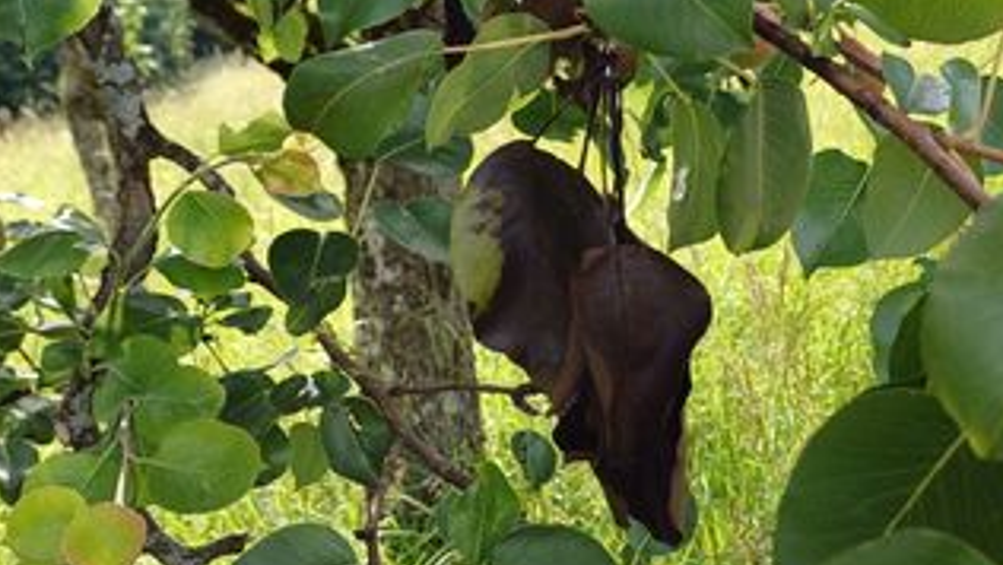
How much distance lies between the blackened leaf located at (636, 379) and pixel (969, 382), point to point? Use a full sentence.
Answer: The blackened leaf located at (636, 379) and pixel (969, 382) sit about 14.0 cm from each other.
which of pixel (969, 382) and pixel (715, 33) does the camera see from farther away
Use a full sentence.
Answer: Seen from the camera, of pixel (969, 382) and pixel (715, 33) the further one is pixel (715, 33).
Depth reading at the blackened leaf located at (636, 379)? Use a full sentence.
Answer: The blackened leaf located at (636, 379) lies at roughly 53.0 cm from the camera.
